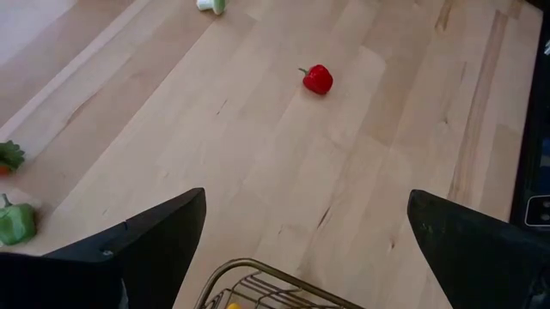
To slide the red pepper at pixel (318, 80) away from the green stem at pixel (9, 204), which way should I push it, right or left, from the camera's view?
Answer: right
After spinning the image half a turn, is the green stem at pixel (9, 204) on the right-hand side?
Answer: yes
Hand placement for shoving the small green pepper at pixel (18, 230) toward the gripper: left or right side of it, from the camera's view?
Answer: left
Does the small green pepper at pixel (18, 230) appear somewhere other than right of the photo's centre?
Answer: yes
